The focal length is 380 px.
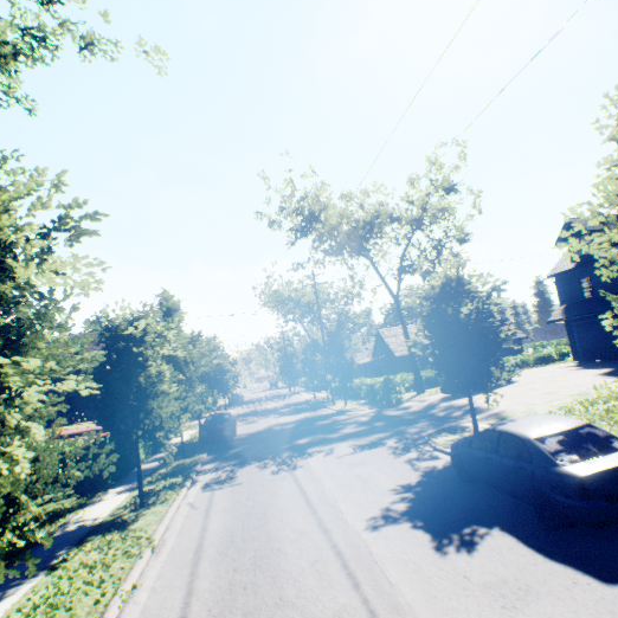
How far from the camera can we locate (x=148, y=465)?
17.6 meters

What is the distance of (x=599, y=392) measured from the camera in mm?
17440

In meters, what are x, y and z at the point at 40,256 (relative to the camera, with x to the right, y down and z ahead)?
(-3.49, -0.67, 4.89)

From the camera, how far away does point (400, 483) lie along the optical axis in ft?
33.9

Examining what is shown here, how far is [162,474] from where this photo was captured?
15.4 meters

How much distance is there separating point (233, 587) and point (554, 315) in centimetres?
3142

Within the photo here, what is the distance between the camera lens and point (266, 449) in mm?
17923

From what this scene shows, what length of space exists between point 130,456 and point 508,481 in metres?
15.5

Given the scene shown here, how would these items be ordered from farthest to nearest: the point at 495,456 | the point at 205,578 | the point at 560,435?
the point at 495,456 → the point at 560,435 → the point at 205,578

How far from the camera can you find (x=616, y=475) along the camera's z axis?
6207 mm

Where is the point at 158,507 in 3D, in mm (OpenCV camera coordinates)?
(-4518, 5946, 10994)

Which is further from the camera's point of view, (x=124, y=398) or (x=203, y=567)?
(x=124, y=398)

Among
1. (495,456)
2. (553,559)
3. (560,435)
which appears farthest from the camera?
(495,456)

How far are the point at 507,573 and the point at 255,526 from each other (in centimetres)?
545

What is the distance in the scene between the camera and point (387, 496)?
947cm

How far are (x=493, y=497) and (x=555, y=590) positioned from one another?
3.53m

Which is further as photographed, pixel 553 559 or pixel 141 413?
pixel 141 413

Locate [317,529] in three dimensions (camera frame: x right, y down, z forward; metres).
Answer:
(0.19, 4.85, 8.10)

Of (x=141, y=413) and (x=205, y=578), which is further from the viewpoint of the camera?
(x=141, y=413)

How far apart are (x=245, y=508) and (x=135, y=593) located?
384cm

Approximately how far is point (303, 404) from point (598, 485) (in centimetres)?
3408

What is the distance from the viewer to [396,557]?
653 centimetres

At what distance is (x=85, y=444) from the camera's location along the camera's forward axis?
5448 millimetres
